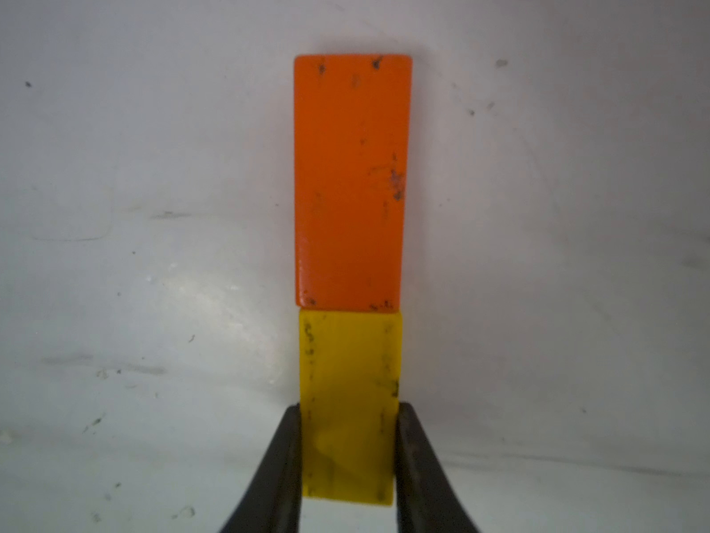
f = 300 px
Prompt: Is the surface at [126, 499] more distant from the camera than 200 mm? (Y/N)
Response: N.

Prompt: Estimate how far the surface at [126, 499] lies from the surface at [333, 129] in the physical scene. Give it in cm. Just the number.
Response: 14.8

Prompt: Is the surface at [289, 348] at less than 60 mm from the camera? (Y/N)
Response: N.

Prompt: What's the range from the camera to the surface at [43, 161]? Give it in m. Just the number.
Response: 0.088

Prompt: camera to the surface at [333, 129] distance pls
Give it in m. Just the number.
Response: 0.070

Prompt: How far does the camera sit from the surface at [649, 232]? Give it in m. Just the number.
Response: 0.091

